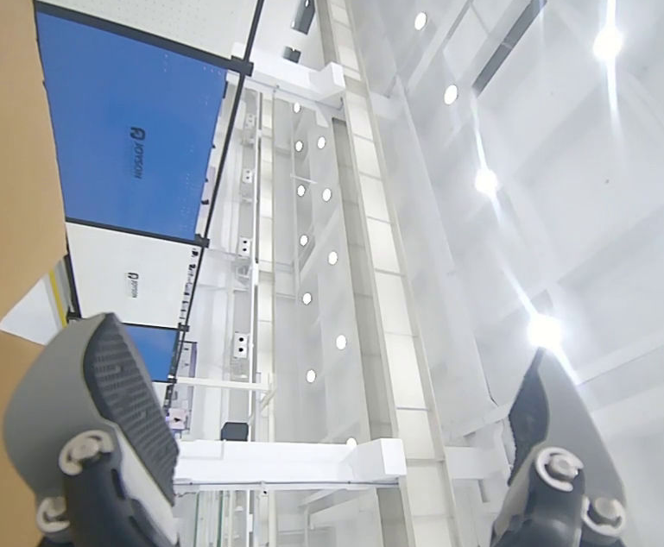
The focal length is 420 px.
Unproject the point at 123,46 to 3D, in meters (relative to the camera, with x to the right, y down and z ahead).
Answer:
(-1.028, -1.122, 2.124)

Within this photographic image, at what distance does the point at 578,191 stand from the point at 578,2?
208.7 centimetres

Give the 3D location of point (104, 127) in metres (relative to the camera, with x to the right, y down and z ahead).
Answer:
(-1.308, -0.844, 2.442)

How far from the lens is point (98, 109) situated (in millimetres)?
2356

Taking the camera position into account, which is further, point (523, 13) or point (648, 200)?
point (523, 13)

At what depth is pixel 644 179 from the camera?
152.18 inches

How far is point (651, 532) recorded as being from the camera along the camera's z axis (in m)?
3.408

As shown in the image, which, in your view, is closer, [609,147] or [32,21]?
[32,21]

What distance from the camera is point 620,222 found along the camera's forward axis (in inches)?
157.43

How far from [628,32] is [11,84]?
5.451 m

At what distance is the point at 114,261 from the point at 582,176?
15.065 feet

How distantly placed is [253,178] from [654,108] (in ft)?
22.676

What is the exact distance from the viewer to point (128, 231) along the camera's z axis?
3.091 meters

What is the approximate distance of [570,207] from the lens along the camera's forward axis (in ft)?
14.724

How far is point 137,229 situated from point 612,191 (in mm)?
4342

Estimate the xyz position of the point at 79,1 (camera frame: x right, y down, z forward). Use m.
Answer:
(-1.172, -1.261, 1.980)

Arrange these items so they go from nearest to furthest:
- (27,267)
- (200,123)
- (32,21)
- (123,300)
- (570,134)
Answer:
(32,21)
(27,267)
(200,123)
(123,300)
(570,134)

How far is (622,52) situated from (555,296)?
8.171 feet

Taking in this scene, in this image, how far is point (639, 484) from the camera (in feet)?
11.803

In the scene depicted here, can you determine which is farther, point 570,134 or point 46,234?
point 570,134

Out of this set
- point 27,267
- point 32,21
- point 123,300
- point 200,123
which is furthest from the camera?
point 123,300

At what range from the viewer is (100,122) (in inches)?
95.46

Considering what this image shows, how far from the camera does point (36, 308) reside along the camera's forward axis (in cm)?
297.7
